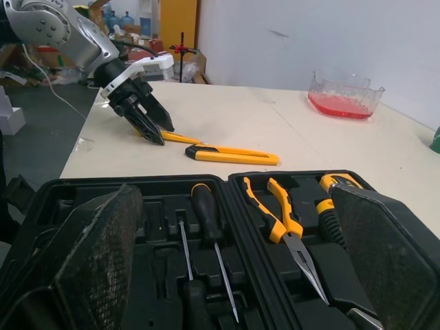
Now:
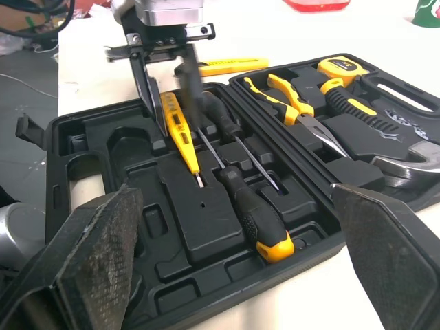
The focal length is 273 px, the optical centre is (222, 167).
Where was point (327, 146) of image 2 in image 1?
[305, 279]
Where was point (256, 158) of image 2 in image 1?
[227, 275]
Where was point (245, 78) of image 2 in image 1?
[245, 178]
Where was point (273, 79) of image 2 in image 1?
[272, 184]
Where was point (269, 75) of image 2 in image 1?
[270, 179]
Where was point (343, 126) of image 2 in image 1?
[328, 258]
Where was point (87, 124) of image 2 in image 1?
[79, 192]
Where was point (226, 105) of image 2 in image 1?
[217, 203]
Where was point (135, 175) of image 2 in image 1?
hidden
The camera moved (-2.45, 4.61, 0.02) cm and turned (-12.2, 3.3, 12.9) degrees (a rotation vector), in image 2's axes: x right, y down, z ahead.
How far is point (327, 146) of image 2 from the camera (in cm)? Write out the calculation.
In image 1: (305, 279)
Lens distortion: small
With the camera's turn undone = (305, 279) rotated by (12.2, -3.3, -12.9) degrees = (299, 197)
Parallax in y = 197 - 146 = 51 px
Pixels from centre = 197 - 167 = 30 px
Depth = (focal length * move down - pixels from centre * move ahead) / parallax = (273 * 4.61 - 30 * 0.02) / 51 = (1258.53 - 0.6) / 51 = 1257.93 / 51 = 24.7 cm
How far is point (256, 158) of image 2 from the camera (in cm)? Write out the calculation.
In image 1: (227, 275)
Lens distortion: small
With the camera's turn undone = (227, 275) rotated by (12.2, -3.3, -12.9) degrees = (228, 211)
Parallax in y = 211 - 158 = 53 px
Pixels from centre = 211 - 167 = 44 px
Depth = (focal length * move down - pixels from centre * move ahead) / parallax = (273 * 4.61 - 44 * 0.02) / 53 = (1258.53 - 0.88) / 53 = 1257.65 / 53 = 23.7 cm
